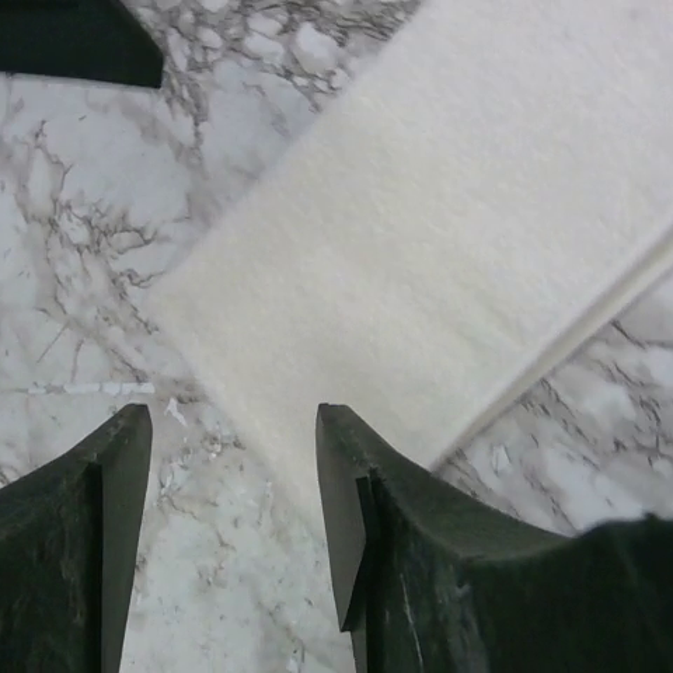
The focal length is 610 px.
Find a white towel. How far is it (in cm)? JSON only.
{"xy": [557, 129], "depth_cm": 25.5}
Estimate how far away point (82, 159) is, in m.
0.40
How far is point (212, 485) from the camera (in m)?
0.29
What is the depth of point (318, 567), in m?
0.26
